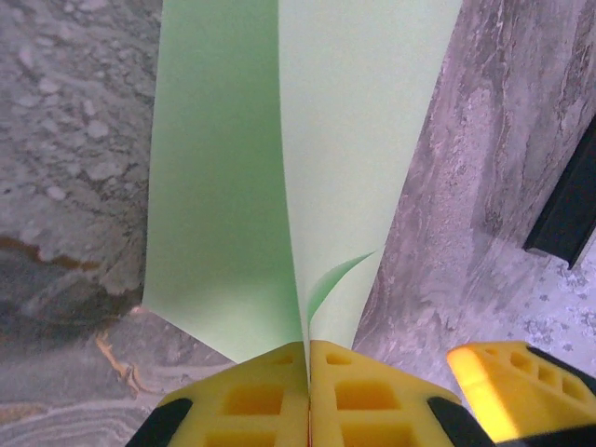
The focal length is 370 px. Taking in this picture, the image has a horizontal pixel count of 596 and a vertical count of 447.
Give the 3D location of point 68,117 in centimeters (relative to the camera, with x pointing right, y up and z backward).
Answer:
(-3.9, 1.8, -6.1)

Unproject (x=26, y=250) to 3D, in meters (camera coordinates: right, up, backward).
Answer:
(-0.050, -0.005, -0.065)

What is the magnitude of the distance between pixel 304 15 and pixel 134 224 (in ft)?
0.196

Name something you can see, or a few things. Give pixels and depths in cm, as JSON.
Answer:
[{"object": "grip", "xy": [322, 372], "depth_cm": 7.2}, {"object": "creased paper", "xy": [280, 168], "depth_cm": 9.7}]

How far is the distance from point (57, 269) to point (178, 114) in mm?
38

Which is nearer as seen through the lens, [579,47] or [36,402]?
[36,402]

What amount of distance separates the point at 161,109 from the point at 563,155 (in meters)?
0.372

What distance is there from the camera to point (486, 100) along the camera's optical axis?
0.169 m

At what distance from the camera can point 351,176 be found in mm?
120

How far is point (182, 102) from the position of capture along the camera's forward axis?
7.3cm

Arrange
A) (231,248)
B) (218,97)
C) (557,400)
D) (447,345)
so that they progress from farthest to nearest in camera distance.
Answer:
(447,345) > (557,400) > (231,248) > (218,97)

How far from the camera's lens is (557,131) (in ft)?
0.915

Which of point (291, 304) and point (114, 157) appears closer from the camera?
point (114, 157)

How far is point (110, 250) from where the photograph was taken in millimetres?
76

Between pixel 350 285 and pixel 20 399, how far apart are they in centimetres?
10.9

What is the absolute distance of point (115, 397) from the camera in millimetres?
93

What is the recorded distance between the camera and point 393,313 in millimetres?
202

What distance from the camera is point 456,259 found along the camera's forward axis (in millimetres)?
240
